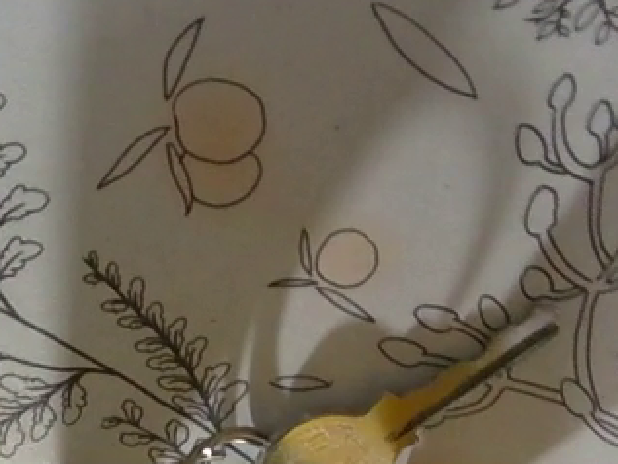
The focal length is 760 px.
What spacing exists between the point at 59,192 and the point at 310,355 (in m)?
0.033

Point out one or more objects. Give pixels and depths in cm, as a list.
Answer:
- key [351,449]: 8.9 cm

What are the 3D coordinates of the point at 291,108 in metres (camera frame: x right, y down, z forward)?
(-0.002, -0.012, 0.077)

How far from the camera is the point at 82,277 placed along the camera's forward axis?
0.262ft

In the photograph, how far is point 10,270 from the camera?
0.258 feet

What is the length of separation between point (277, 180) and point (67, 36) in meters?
0.025

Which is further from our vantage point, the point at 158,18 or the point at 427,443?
the point at 427,443

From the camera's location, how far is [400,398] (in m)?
0.089

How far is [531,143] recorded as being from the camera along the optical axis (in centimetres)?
8.2

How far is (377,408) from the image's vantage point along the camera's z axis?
0.290ft

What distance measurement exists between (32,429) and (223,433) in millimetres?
22

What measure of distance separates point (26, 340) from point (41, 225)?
1.4cm

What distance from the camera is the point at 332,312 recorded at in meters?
0.085

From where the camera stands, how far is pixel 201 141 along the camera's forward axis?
0.077 m

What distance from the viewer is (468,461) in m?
0.094

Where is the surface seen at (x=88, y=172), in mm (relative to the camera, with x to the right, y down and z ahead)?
(-23, -6, 76)
